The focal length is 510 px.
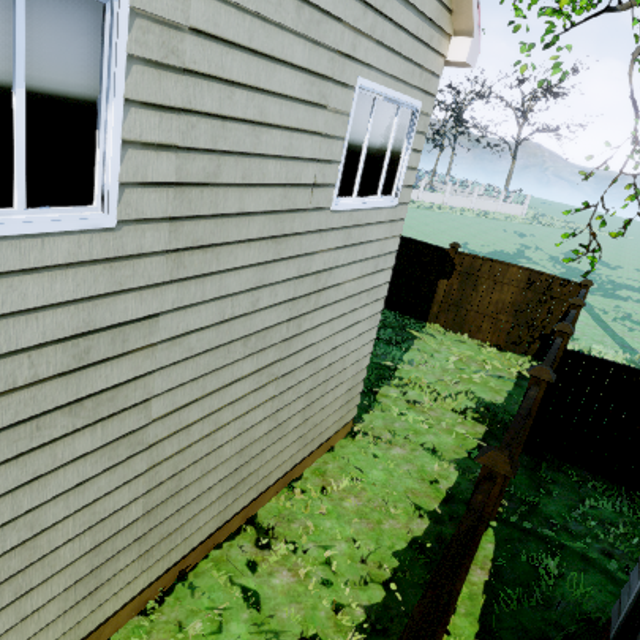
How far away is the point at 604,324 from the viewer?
69.2ft

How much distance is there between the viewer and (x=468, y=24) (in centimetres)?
689

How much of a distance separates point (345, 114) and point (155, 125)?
8.69ft

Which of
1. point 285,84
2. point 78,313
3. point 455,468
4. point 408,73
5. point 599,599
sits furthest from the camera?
point 455,468

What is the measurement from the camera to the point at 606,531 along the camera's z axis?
324 inches

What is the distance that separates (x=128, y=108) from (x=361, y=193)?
3.82 meters

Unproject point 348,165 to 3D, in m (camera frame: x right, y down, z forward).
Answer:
(0.29, -1.79, 5.85)

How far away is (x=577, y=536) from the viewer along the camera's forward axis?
26.1ft

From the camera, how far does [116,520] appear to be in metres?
4.21

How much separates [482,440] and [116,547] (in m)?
7.41

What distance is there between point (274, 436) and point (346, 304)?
2.05 m

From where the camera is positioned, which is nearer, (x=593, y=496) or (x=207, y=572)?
(x=207, y=572)

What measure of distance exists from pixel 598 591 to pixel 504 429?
3.83 m

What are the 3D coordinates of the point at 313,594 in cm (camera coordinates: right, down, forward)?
(-11, 309, 582)

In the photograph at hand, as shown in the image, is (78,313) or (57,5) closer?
(57,5)

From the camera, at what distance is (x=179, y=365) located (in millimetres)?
4270

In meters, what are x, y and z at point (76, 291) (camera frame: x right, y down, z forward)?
(-1.57, -0.19, 3.07)

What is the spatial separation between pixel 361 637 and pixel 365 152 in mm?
5358

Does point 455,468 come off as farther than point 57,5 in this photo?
Yes

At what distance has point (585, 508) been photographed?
8.68 metres

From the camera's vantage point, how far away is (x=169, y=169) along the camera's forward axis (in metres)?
3.43

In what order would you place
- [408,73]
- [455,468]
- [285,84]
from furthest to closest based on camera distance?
1. [455,468]
2. [408,73]
3. [285,84]

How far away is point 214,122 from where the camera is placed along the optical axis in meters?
3.66
